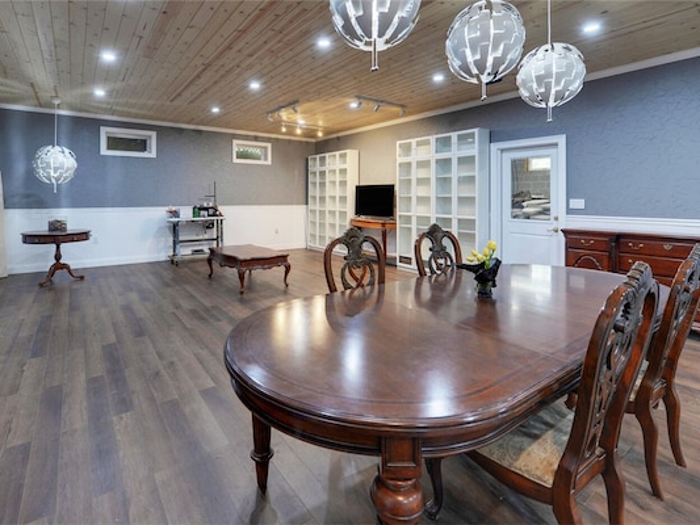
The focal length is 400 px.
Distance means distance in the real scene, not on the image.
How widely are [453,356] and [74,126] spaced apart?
25.9 ft

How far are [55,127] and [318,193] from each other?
5.19m

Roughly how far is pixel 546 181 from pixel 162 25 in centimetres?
478

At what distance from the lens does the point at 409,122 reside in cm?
729

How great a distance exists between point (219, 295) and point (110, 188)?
3929 mm

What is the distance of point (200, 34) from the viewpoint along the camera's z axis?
140 inches

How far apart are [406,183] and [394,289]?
520cm

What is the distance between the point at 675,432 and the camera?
6.40 feet

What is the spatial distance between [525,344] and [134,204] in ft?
25.5

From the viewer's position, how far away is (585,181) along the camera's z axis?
5.03 m

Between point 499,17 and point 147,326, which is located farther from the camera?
point 147,326

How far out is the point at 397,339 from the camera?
1452mm

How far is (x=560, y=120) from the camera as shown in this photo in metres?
5.17

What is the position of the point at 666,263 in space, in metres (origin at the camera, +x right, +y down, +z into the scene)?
(2.90, 0.01, 3.90)

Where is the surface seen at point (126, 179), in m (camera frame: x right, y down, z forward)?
(-4.24, -1.58, 7.27)

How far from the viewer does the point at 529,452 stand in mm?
1312

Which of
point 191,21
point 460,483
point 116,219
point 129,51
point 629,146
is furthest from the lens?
point 116,219

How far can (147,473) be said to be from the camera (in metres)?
1.76

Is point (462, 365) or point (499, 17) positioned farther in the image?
point (499, 17)

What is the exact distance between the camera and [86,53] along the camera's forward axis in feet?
12.8

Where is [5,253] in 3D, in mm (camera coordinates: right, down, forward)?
(-5465, -134, 5955)

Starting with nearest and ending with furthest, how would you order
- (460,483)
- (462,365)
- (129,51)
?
1. (462,365)
2. (460,483)
3. (129,51)

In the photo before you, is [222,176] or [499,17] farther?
[222,176]
